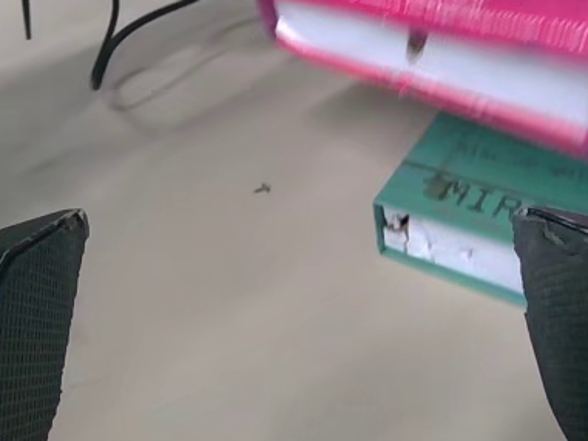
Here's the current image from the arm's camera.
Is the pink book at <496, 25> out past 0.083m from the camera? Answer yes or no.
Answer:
Yes.
